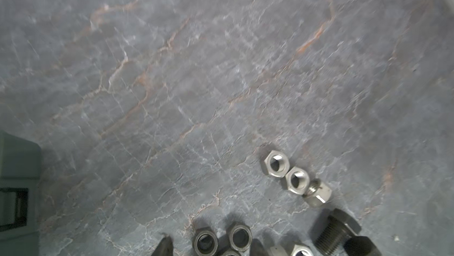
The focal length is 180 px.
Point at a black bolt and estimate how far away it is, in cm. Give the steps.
Location: (342, 228)
Edges: (316, 247), (351, 216)
Span in the image = sqrt((351 - 316)^2 + (247 - 216)^2) = 47 px
Actual span: about 4.1 cm
Distance = focal length * actual span / span in the image = 180 * 4.1 / 47 = 15.7 cm
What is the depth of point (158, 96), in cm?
18.6
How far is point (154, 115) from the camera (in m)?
0.181
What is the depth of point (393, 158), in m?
0.204
